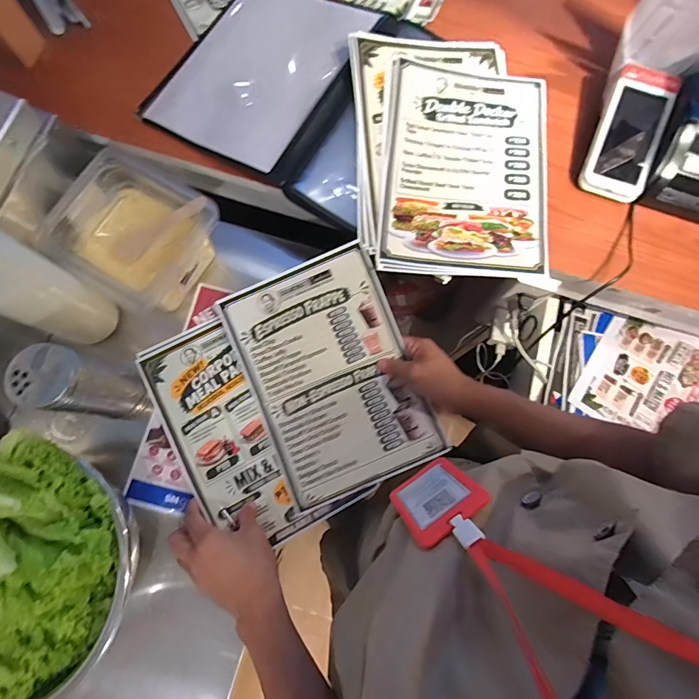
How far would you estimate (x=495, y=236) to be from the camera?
1.631 feet

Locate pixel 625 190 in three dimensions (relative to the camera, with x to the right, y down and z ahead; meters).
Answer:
(0.363, -0.210, 0.522)

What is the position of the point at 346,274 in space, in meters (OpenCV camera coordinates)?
(-0.004, -0.095, 0.508)

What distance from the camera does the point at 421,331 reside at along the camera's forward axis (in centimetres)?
129.1

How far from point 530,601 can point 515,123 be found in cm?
55.9

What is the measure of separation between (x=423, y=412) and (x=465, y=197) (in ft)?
0.925

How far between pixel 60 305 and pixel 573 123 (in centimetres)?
70.6

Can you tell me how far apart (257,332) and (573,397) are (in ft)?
1.554

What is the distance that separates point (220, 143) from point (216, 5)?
24.9cm

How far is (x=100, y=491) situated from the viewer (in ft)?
1.278

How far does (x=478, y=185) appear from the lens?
1.691 feet

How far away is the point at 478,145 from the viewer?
0.530m

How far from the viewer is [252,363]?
1.728 ft

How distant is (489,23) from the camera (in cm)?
60.3

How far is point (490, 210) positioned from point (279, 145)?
284mm

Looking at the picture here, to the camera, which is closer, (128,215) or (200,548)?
(200,548)

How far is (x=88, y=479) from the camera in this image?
1.308ft

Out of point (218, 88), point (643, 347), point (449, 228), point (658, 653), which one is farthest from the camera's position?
point (643, 347)

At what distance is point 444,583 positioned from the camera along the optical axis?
27.6cm

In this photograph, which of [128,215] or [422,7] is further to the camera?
[422,7]

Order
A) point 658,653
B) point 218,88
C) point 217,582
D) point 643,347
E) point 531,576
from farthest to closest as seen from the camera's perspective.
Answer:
point 643,347
point 218,88
point 217,582
point 531,576
point 658,653

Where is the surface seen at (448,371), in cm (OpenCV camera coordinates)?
(11.9, 2.6, 47.6)

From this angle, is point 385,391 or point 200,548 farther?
point 385,391
